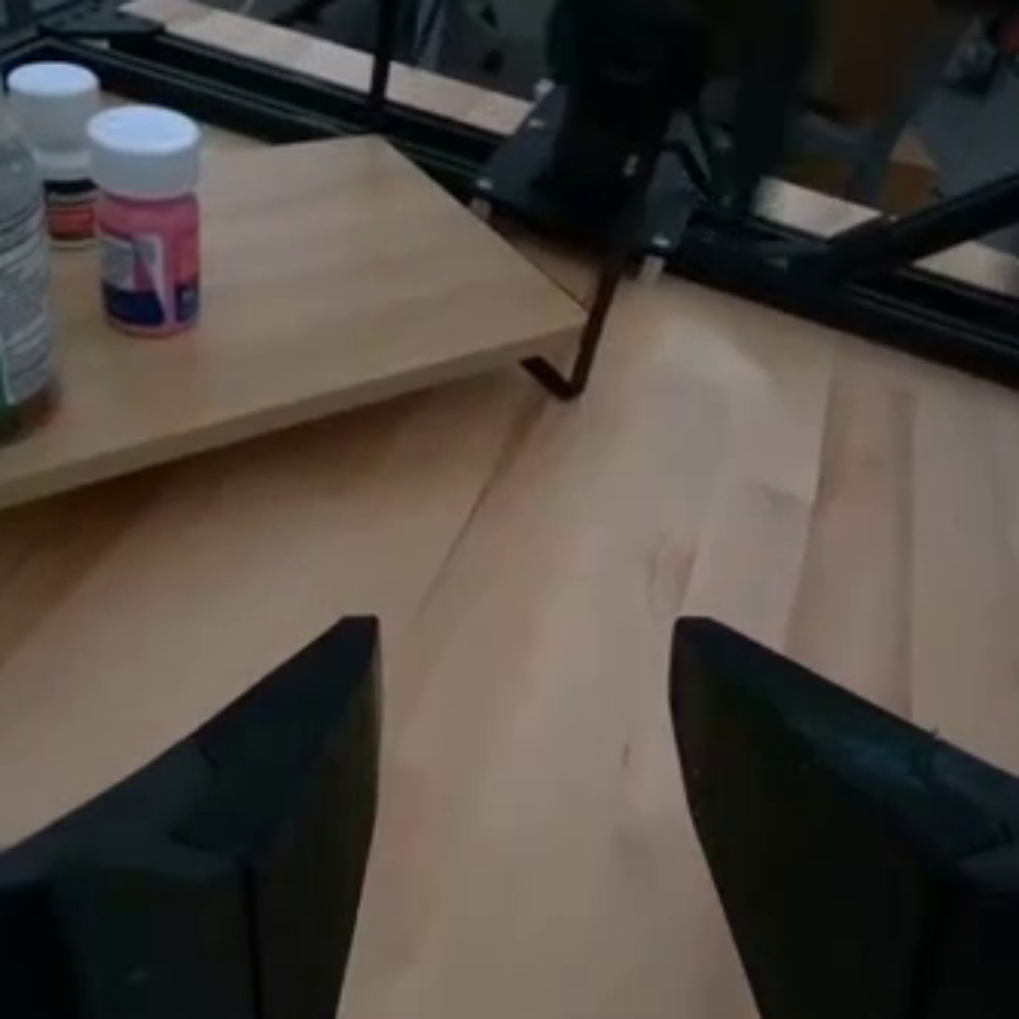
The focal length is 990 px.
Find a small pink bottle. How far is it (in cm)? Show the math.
Pixel: (141, 135)
Edge pixels: (144, 108), (144, 334)
Size in the image = 334 − 108 = 226 px
Real size ≈ 8.1 cm
Distance = focal length × real size / size in the image = 990 × 8.1 / 226 = 35.5 cm
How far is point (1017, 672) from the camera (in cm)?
39.3
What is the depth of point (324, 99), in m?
0.640
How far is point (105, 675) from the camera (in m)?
0.323
